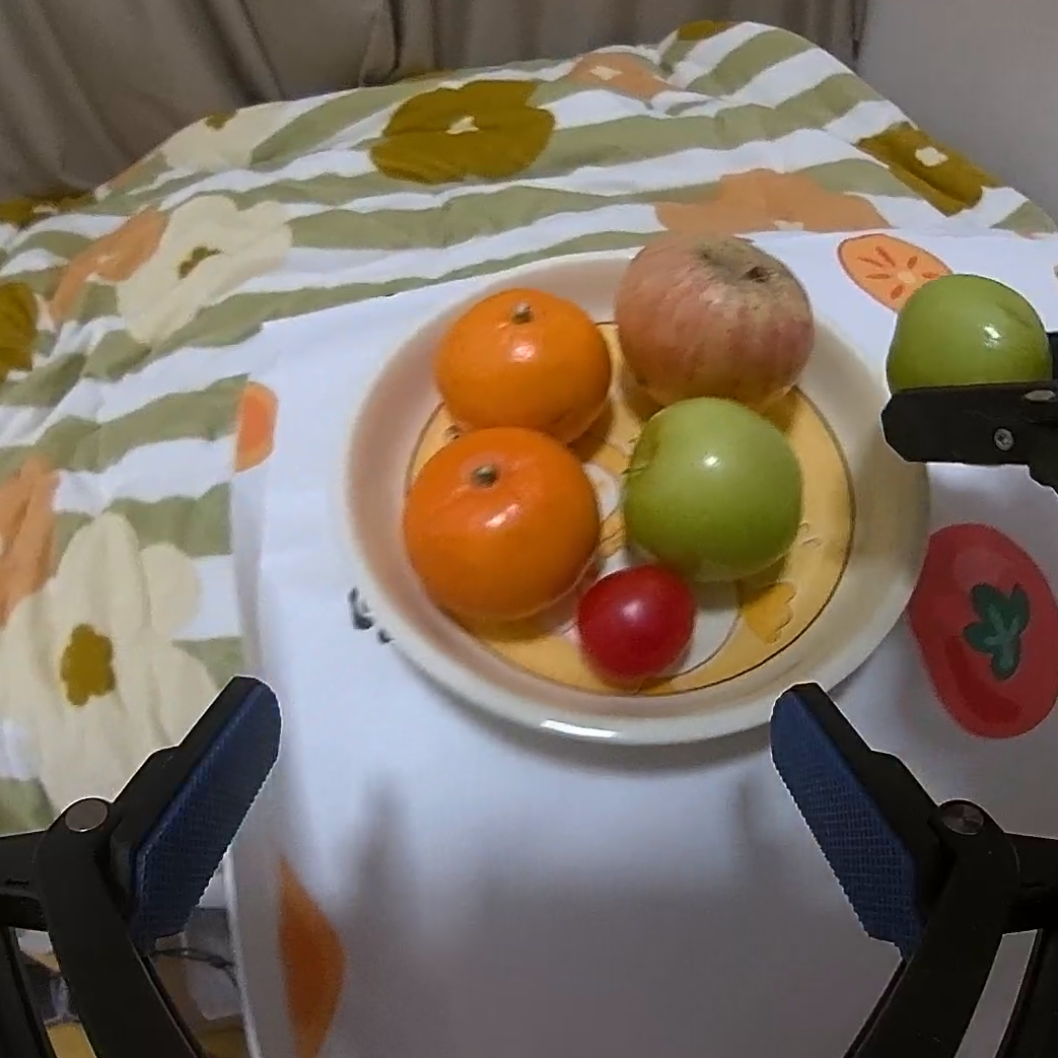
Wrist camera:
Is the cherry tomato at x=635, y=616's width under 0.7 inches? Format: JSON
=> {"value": false}
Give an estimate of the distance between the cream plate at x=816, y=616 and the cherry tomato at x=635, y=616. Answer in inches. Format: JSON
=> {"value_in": 2.5}
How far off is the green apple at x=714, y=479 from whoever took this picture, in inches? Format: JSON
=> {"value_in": 6.3}
